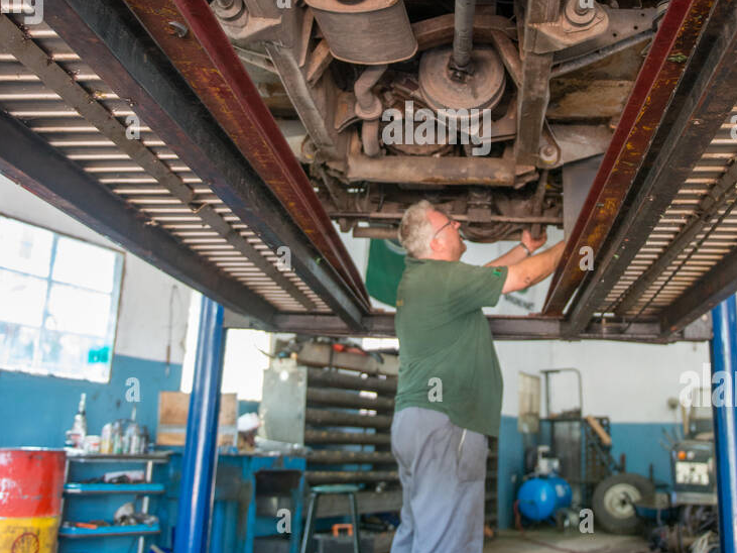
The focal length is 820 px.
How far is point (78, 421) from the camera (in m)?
5.574
